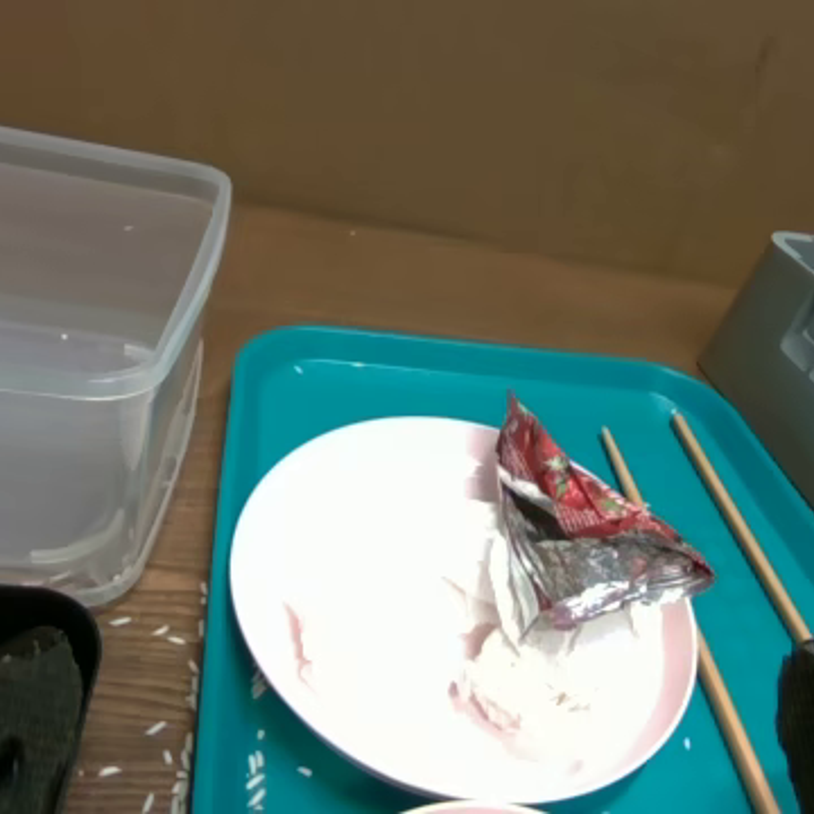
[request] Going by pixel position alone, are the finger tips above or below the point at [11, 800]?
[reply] above
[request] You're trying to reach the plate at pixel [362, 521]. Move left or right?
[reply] left
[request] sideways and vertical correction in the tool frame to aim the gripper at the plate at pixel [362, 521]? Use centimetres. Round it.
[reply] left by 3 cm / down by 12 cm
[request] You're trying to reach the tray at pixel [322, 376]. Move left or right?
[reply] left
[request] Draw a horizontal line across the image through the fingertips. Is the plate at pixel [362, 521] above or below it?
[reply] above
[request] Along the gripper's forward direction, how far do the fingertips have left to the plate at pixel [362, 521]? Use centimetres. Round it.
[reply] about 20 cm
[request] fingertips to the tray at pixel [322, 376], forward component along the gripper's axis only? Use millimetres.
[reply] about 308 mm
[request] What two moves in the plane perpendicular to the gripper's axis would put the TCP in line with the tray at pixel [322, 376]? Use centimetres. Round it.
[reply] left by 6 cm / down by 9 cm
